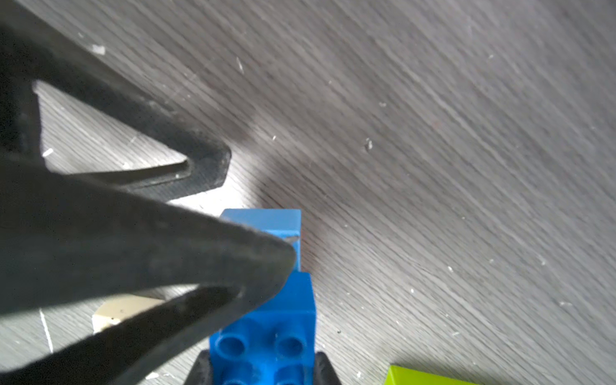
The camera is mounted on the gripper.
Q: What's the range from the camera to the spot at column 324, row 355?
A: about 3.2 inches
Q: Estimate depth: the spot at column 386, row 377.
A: about 6.1 inches
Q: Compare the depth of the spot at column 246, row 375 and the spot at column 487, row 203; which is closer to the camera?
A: the spot at column 246, row 375
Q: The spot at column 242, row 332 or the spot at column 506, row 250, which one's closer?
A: the spot at column 242, row 332
